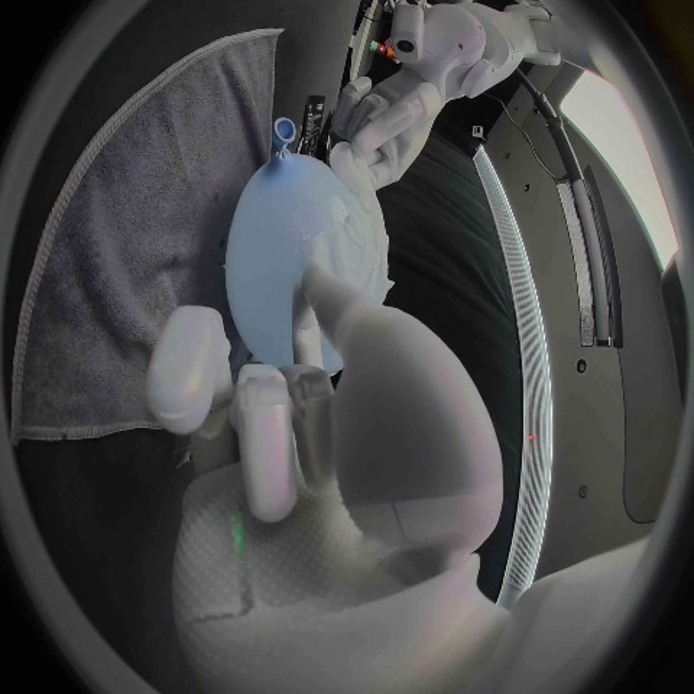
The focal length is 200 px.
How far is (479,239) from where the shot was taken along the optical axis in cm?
119.3

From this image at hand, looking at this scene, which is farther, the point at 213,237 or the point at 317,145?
the point at 317,145

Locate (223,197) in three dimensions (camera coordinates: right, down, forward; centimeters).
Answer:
(-10.8, -10.9, 13.8)

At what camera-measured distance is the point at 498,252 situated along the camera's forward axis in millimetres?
1229

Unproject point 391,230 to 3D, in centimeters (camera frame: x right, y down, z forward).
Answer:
(26.8, -50.6, 97.2)

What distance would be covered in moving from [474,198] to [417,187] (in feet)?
2.470

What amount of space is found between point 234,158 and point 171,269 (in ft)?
0.338

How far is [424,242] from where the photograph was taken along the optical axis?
39.96 inches

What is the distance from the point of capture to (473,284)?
1.045 meters

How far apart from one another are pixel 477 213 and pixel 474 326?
3.229 ft

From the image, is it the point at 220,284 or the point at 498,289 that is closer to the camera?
the point at 220,284

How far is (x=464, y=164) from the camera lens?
153.0cm

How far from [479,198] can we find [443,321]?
139.0cm

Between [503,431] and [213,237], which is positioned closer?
[213,237]

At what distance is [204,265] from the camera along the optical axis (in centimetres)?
14.1

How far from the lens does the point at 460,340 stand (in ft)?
3.016

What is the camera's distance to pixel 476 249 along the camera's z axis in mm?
1146
